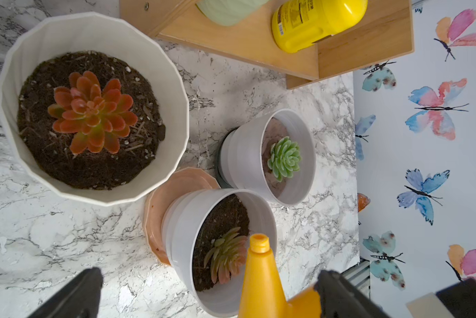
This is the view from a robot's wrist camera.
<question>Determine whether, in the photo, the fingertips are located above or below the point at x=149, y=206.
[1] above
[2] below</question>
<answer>2</answer>
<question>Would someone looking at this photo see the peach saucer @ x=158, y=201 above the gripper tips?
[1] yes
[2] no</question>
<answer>1</answer>
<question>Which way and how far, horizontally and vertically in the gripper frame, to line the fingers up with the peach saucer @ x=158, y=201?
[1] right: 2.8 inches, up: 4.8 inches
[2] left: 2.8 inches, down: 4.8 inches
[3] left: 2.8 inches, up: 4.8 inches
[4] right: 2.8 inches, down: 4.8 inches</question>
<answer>2</answer>
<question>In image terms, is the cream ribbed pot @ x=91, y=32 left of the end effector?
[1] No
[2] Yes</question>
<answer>2</answer>
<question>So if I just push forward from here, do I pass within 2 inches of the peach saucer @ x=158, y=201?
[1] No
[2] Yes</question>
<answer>1</answer>
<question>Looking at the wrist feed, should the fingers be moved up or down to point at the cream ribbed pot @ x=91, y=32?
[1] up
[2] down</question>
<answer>1</answer>
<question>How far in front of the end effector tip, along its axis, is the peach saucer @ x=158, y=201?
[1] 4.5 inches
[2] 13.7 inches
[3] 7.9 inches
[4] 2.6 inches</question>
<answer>3</answer>
